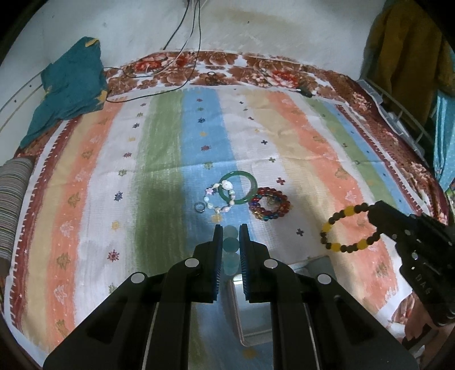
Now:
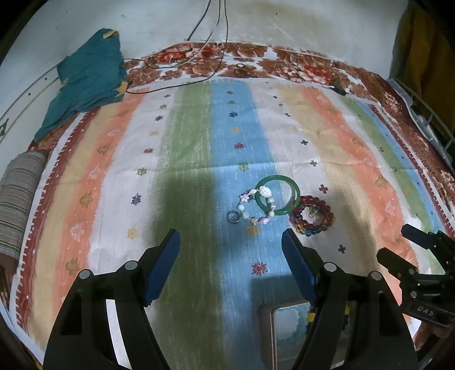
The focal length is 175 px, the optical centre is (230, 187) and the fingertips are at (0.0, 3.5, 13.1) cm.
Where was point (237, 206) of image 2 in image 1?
[203, 198]
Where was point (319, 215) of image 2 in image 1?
[276, 203]
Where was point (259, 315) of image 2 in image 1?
[226, 291]
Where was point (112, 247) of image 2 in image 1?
[98, 239]
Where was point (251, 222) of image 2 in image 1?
[215, 210]
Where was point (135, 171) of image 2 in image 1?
[116, 173]
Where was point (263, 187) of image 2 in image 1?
[225, 181]
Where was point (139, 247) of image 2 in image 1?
[122, 236]
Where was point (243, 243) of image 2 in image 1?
[208, 228]
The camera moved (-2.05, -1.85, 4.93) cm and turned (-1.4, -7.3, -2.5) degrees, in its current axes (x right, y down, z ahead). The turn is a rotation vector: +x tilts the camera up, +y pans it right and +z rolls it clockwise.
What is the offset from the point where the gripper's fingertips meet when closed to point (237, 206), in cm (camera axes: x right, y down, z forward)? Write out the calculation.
Match in image 1: (203, 198)
Lens distortion: small
Corrected for the turn = (203, 198) rotated by (1.4, 7.3, 2.5) degrees = (225, 193)
Shift in y = 193 − 206 = -13 px
Pixels from centre = 193 − 187 = 6 px
Depth = (focal length × move down − pixels from centre × move ahead) / shift = (175 × (-1.85) − 6 × 4.93) / (-13) = (-323.75 − 29.58) / (-13) = -353.33 / (-13) = 27.2 cm
Right of the camera = (x − centre x) × depth / focal length = (237 − 230) × 27.2 / 175 = 1.1 cm
Down from the camera = (y − centre y) × depth / focal length = (206 − 187) × 27.2 / 175 = 3.0 cm
Offset = (right, down, depth) − fingertips = (1.1, 3.0, 27.2) − (0.0, 3.5, 13.1) = (1.1, -0.5, 14.1) cm
Between the fingers? no
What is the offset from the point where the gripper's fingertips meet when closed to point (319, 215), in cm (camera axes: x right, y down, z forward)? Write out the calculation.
Match in image 1: (276, 203)
Lens distortion: too large to triangulate
Depth by eye ≈ 26.3 cm
Right of the camera ≈ 14.9 cm
Down from the camera ≈ 4.5 cm
Offset = (right, down, depth) − fingertips = (14.9, 4.5, 26.3) − (0.0, 3.5, 13.1) = (14.9, 1.0, 13.2) cm
Between the fingers? no
